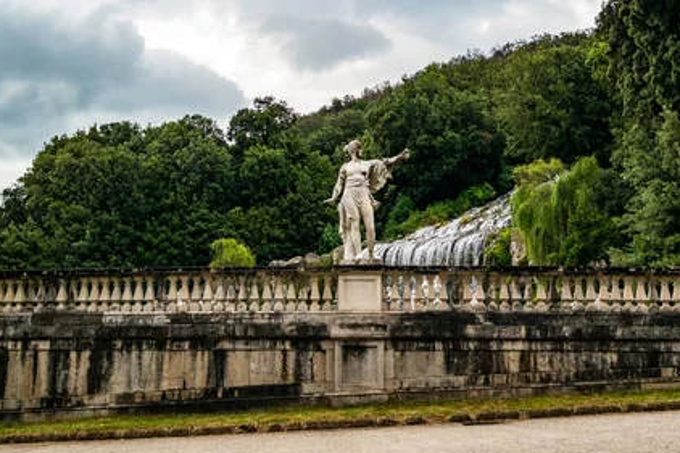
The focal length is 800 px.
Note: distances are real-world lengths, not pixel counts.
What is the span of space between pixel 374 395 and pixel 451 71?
2678 inches

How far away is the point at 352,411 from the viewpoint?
1196cm

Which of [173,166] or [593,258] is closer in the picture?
[593,258]

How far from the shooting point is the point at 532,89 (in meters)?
49.0

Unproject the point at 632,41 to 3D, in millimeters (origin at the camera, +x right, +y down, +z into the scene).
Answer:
(9636, -6102, 25777)

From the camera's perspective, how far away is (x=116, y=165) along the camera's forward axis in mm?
48954

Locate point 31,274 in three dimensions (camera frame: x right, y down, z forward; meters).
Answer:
(-5.24, 0.82, 13.69)

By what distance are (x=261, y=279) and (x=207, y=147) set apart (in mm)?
39360

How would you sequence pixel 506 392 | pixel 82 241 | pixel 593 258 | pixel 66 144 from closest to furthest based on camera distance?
1. pixel 506 392
2. pixel 593 258
3. pixel 82 241
4. pixel 66 144

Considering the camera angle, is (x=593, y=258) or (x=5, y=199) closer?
(x=593, y=258)

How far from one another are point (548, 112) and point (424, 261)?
49.7 feet

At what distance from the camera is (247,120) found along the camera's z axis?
5533cm

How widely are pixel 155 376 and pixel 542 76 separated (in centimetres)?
4045

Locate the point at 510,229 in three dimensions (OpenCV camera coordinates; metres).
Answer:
(7.69, 0.14, 35.84)

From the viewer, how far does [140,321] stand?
13152 mm

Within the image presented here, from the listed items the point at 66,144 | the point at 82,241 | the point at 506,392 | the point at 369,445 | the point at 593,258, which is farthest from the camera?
the point at 66,144

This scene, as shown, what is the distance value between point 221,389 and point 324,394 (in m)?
1.66

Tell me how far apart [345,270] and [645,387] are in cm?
512

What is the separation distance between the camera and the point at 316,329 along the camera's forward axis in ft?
42.1

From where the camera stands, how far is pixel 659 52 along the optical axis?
23.2 metres

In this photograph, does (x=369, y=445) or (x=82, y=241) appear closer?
(x=369, y=445)

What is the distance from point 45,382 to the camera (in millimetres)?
13332

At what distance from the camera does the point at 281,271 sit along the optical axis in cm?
1309
